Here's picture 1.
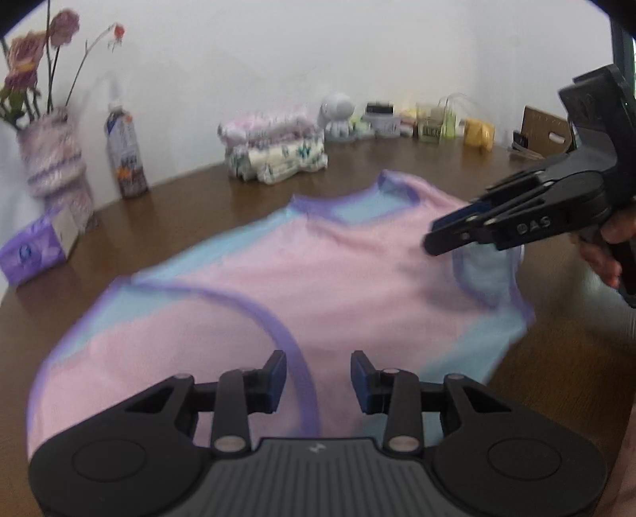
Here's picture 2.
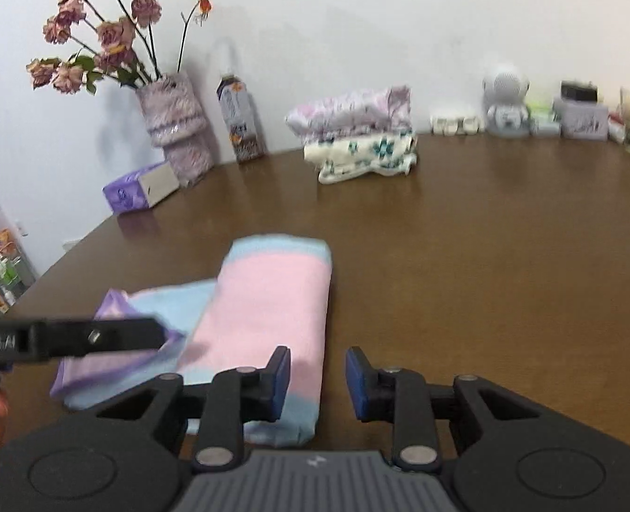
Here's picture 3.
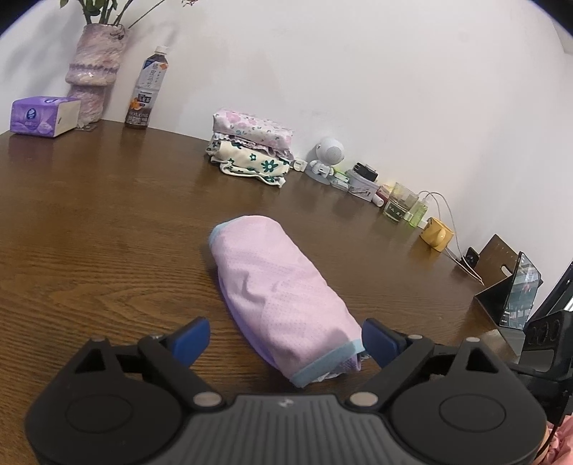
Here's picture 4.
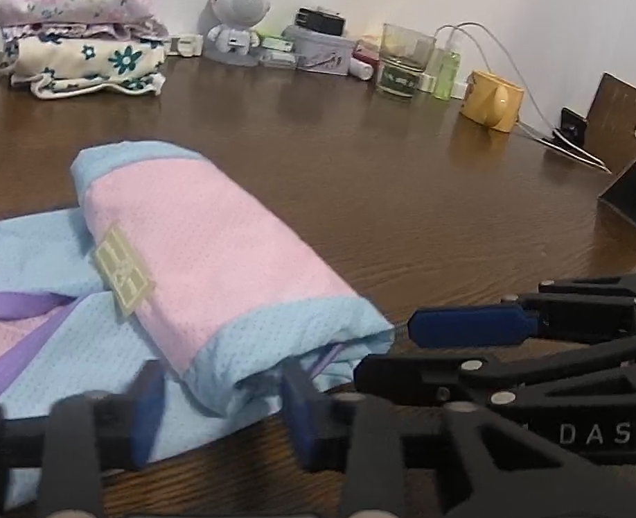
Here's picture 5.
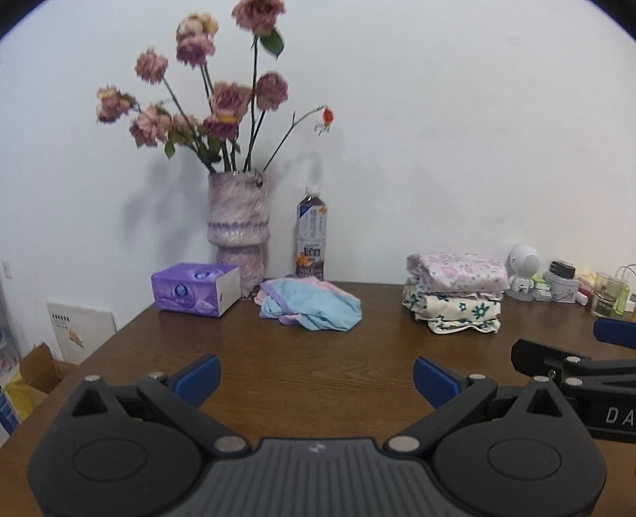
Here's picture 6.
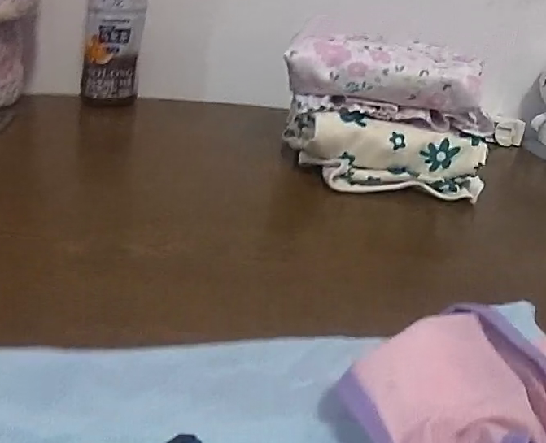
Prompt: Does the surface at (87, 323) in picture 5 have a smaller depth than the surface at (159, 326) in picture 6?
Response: No.

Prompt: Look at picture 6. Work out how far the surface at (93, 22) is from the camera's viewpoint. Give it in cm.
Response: About 58.7 centimeters.

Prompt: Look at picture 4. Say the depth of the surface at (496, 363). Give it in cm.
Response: About 16.3 centimeters.

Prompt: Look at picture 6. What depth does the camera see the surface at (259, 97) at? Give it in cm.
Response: About 69.9 centimeters.

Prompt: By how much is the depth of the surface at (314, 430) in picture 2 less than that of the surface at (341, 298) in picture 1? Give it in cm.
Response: 7.3 centimeters.

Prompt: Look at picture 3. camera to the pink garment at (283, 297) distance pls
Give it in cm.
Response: About 20.0 centimeters.

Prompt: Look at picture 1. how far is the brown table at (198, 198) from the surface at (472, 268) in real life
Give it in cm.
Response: About 40.7 centimeters.

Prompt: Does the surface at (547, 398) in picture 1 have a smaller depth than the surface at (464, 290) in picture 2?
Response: Yes.

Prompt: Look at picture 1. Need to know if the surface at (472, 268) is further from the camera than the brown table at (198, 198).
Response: No.

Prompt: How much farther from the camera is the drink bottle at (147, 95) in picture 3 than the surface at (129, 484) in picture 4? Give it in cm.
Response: 32.5 centimeters.

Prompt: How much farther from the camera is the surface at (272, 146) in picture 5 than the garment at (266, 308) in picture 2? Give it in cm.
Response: 38.3 centimeters.

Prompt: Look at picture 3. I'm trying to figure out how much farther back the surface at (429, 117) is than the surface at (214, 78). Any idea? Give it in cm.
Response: About 23.3 centimeters.

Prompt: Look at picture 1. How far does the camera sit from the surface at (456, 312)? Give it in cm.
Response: About 21.2 centimeters.

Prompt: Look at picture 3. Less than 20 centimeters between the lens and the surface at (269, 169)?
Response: No.

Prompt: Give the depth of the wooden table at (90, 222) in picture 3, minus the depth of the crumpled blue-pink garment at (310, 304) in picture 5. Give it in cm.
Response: -24.6 centimeters.

